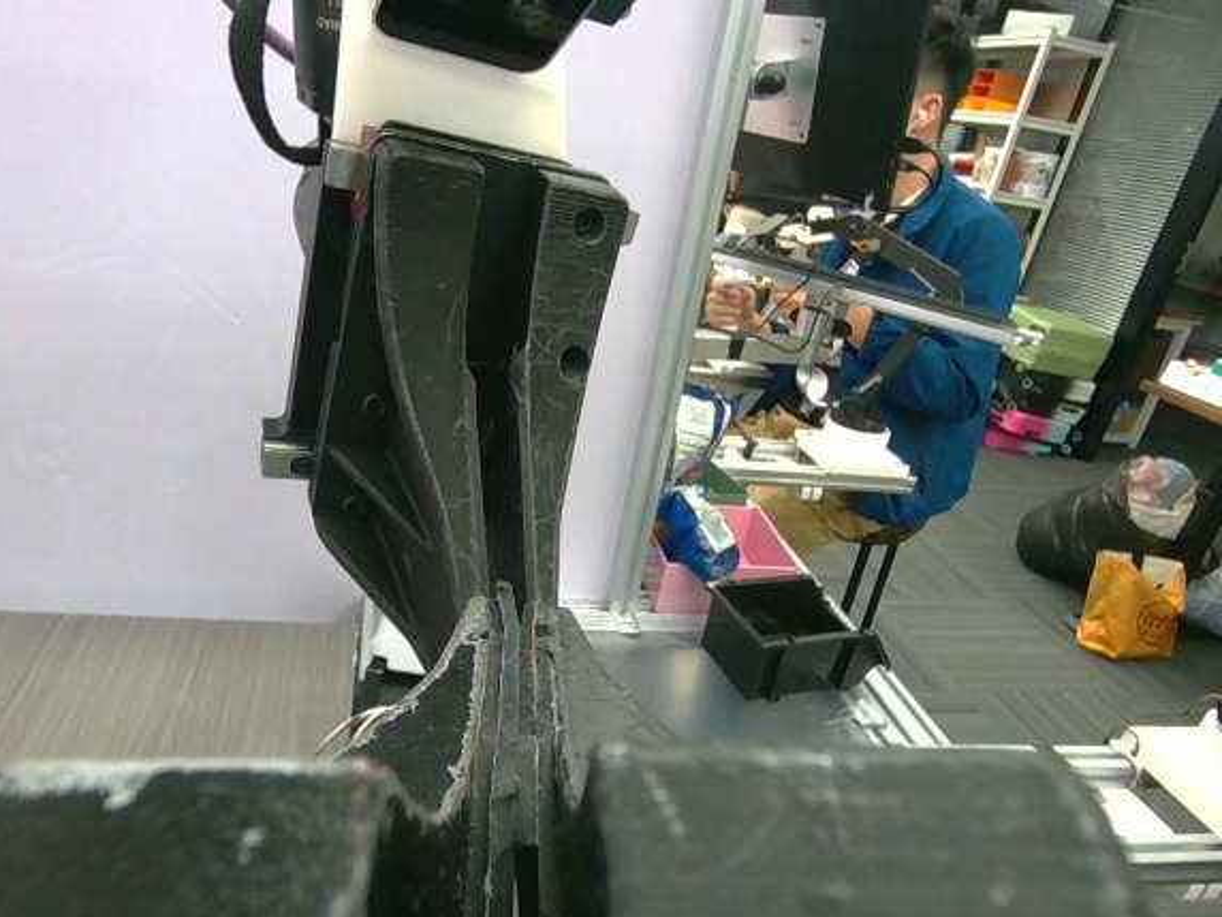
The real-world distance between the black bin at pixel <802, 650> and the yellow bag at pixel <1139, 597> is approximately 2.37 m.
The physical width of the black bin comes out to 0.16 m.
Weighing the black bin against the yellow bag for camera distance, the nearer is the black bin.
